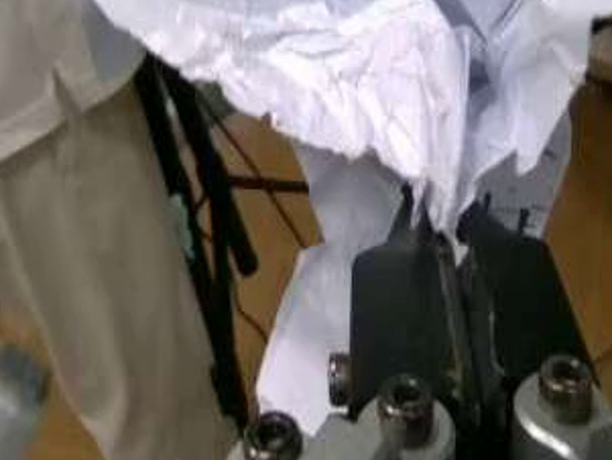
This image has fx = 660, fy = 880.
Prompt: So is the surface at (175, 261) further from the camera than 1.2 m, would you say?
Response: No.

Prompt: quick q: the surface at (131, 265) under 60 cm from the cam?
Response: No.

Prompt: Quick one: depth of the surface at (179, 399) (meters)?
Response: Roughly 0.886 m.

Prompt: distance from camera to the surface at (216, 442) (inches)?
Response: Estimated at 37.0 in.

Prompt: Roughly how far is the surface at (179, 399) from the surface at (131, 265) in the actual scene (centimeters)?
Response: ~15.4 cm

